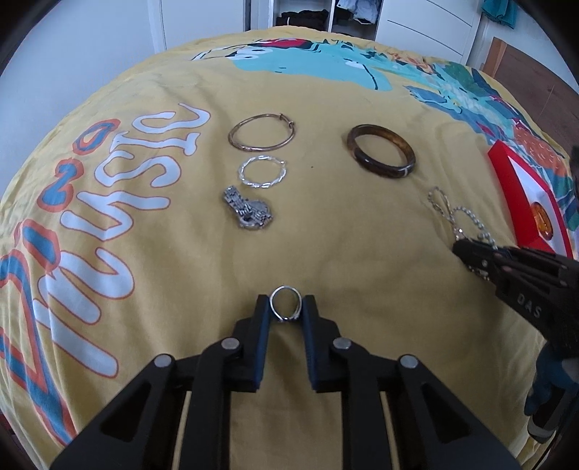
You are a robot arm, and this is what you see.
Taking depth into account, the bedspread at column 325, row 224 and point column 410, row 84 are 482 millimeters apart.
Straight-line distance, point column 283, row 397 to point column 446, row 212: 198 millimeters.
Measured from the camera, the farther of point column 414, row 321 and the bedspread at column 325, row 224 is the bedspread at column 325, row 224.
Measured from the camera, point column 430, row 213 is 163 millimeters away.
For point column 446, row 212 versus point column 225, row 298, the deeper object is point column 446, row 212.
